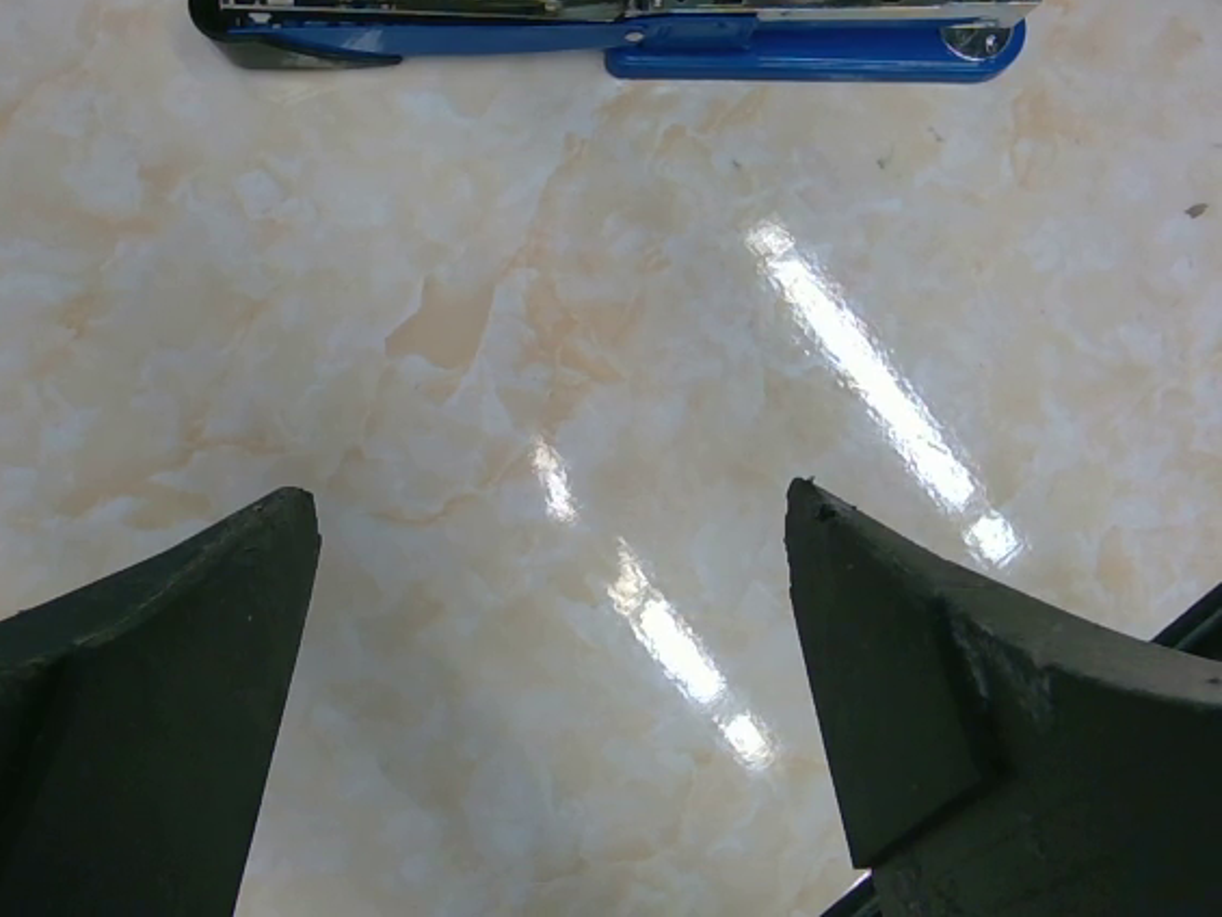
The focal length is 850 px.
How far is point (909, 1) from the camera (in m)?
0.280
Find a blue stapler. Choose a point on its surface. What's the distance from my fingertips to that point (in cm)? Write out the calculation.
Where the fingertips would meet: at (546, 508), depth: about 14.9 cm
Blue stapler: at (729, 20), depth: about 27.7 cm
Forward = object depth - fingertip depth = 27.7 - 14.9 = 12.8 cm
Right of the fingertips: about 6.1 cm
Down from the fingertips: about -14.4 cm
Straight-line distance = sqrt(forward^2 + right^2 + down^2) = sqrt(12.8^2 + 6.1^2 + (-14.4)^2) = 20.2 cm
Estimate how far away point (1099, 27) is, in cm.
31.3
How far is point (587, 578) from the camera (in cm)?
29.2
